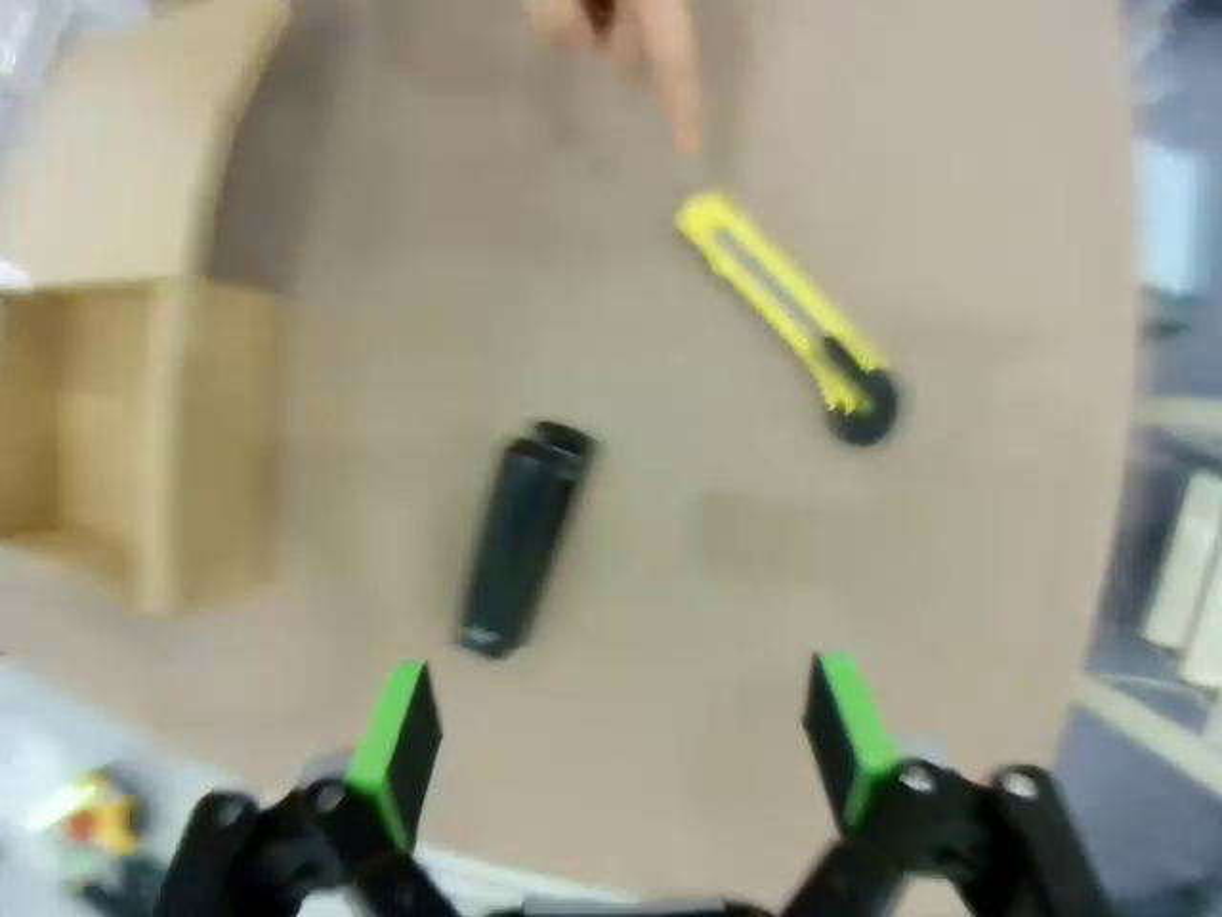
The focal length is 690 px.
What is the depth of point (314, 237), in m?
0.371
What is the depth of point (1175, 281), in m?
0.922
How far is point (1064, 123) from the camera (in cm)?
28.1
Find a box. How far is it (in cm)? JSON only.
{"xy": [115, 383], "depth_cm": 41.4}
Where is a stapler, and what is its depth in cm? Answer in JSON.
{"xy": [520, 537], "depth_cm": 31.1}
